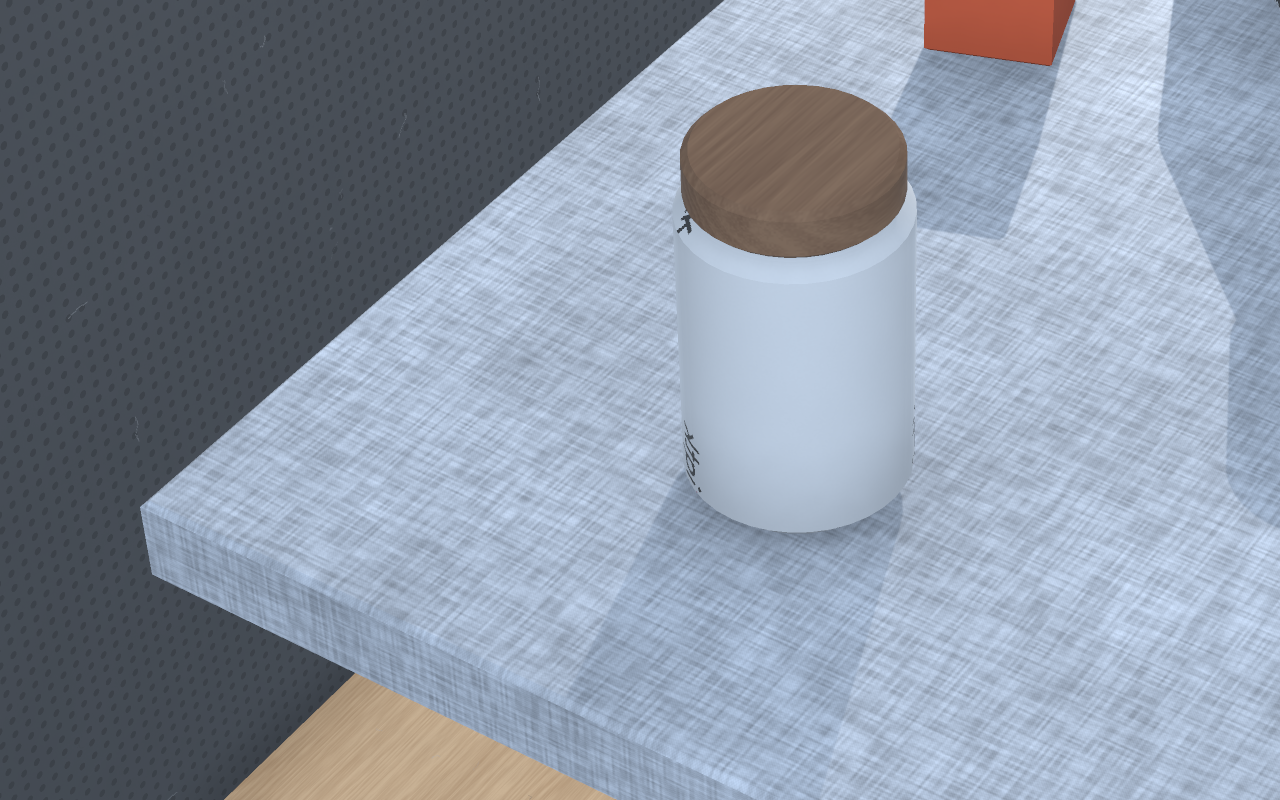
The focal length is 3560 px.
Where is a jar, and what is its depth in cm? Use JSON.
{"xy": [796, 308], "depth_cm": 91.8}
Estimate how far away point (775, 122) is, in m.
0.93
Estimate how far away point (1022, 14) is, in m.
1.13
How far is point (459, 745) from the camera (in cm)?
181.1
